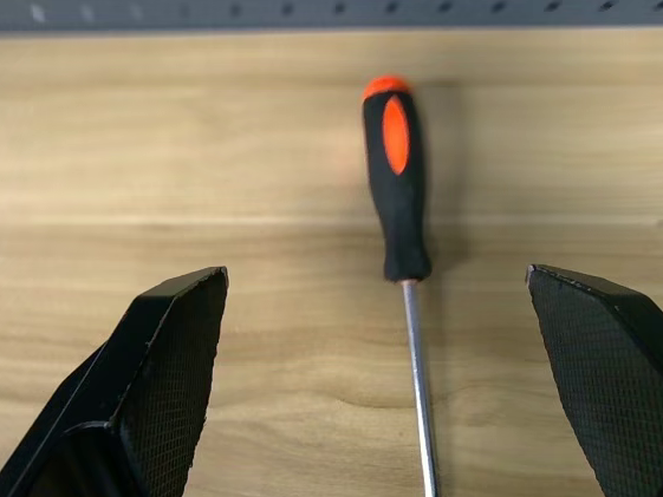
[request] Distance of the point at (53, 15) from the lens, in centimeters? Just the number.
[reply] 23.9
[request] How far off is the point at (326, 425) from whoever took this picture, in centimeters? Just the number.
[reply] 17.6
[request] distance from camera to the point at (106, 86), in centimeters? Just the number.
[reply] 23.5
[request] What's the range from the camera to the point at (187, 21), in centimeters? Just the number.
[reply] 23.6
